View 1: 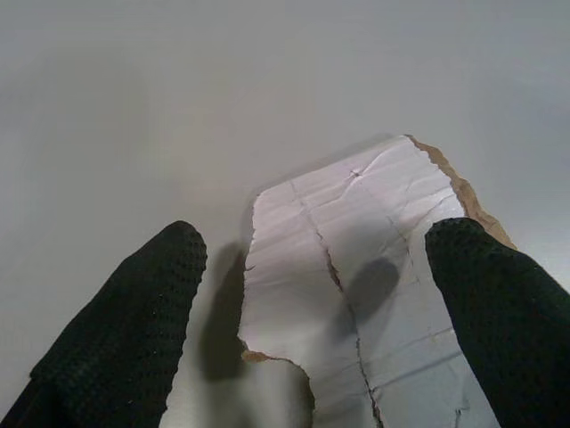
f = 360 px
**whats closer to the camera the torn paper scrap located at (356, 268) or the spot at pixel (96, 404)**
spot at pixel (96, 404)

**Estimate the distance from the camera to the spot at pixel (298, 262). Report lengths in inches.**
4.5

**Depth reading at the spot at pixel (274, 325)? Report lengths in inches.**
4.2

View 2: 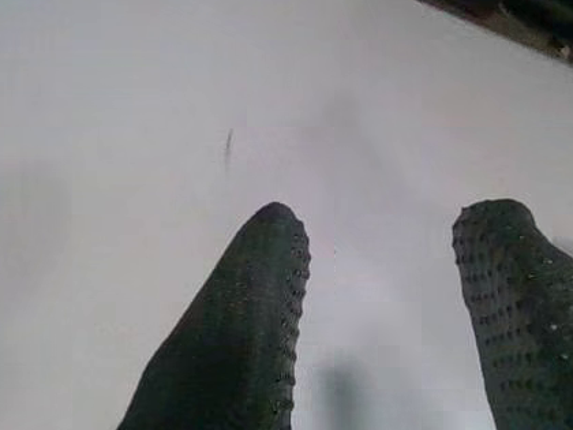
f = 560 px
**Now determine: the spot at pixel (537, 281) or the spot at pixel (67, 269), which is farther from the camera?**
spot at pixel (67, 269)

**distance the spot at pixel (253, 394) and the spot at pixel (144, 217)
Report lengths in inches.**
6.1

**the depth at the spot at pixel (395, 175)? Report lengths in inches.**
11.6

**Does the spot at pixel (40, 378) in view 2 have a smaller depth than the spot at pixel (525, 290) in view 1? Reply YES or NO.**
NO

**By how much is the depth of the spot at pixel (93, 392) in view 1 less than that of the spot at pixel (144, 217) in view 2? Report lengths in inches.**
6.1

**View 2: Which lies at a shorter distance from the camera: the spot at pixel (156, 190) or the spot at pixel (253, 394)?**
spot at pixel (253, 394)

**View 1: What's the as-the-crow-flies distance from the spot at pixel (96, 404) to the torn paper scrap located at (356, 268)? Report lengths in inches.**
2.9

